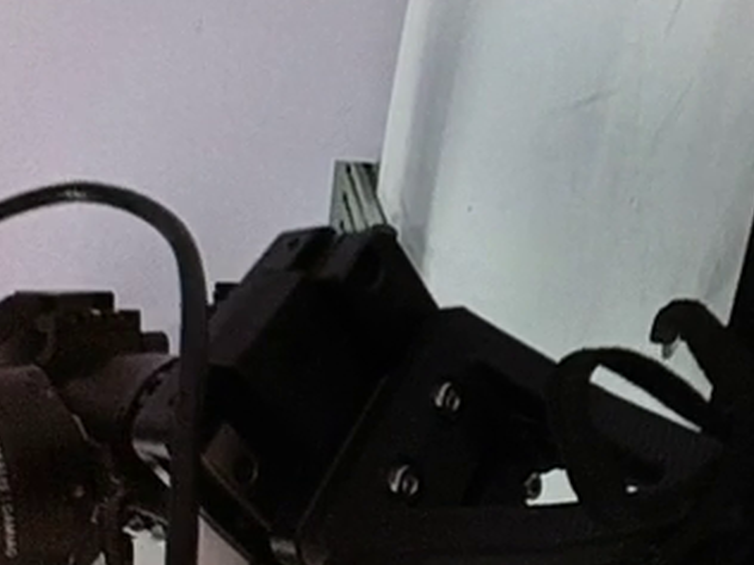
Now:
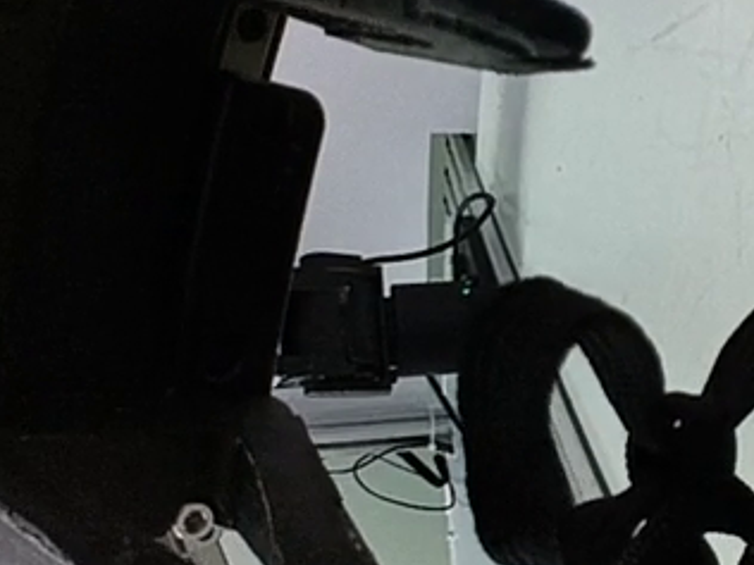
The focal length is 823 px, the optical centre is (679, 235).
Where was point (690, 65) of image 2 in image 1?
[607, 136]
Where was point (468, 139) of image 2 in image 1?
[370, 168]
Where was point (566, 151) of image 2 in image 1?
[477, 193]
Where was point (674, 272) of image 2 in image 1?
[581, 311]
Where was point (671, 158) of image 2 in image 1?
[584, 213]
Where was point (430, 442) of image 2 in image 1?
hidden
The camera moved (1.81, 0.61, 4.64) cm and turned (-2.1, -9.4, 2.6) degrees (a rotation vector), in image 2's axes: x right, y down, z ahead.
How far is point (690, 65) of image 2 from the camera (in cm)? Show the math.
Match in image 1: (607, 136)
Lens distortion: small
Corrected for the turn = (607, 136) rotated by (2.1, 9.4, -2.6) degrees = (737, 106)
Shift in x = 737 - 690 = 47 px
Pixels from centre = 737 - 679 = 58 px
Depth = (focal length × move right - pixels from centre × move ahead) / shift = (823 × 1.81 - 58 × 4.64) / 47 = (1489.63 - 269.12) / 47 = 1220.51 / 47 = 26.0 cm
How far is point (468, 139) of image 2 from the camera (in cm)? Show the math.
Match in image 1: (370, 168)
Lens distortion: too large to triangulate
Depth by eye ≈ 66.5 cm
